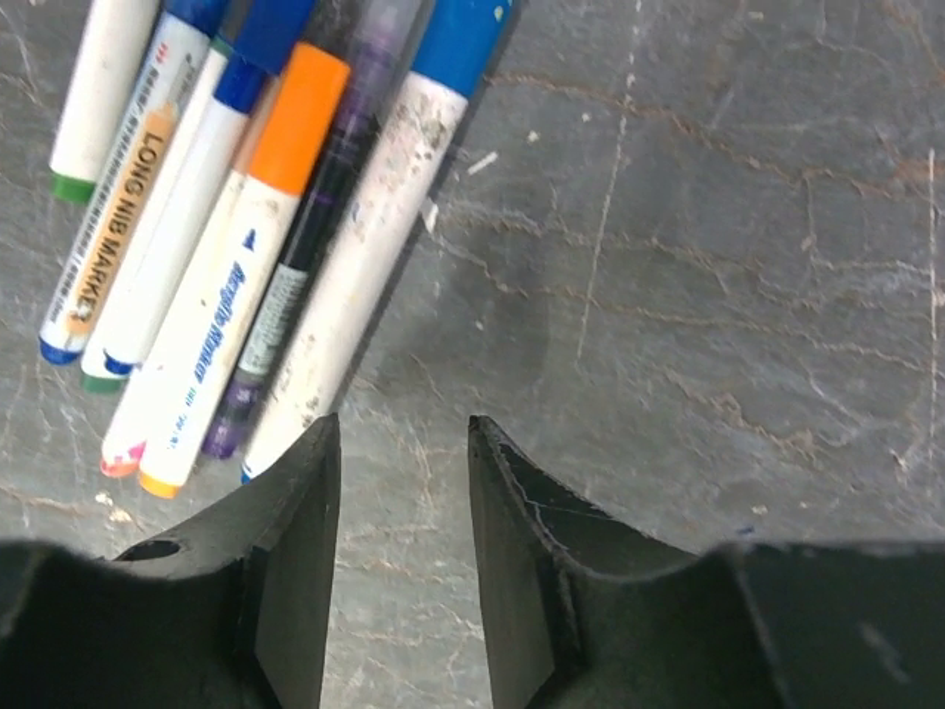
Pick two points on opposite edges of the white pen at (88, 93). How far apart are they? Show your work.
True size ≈ 1.3 cm
Opposite edges: (68, 88), (126, 104)
Size in pixels = sqrt((126 - 68)^2 + (104 - 88)^2) = 60 px
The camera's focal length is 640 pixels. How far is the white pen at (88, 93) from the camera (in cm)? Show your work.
Depth = focal length * true size / size in pixels = 640 * 1.3 / 60 = 13.9 cm
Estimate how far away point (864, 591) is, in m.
0.033
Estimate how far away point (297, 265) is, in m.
0.155
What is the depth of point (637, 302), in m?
0.161
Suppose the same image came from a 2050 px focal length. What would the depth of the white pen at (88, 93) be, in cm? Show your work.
Depth = focal length * true size / size in pixels = 2050 * 1.3 / 60 = 44.4 cm
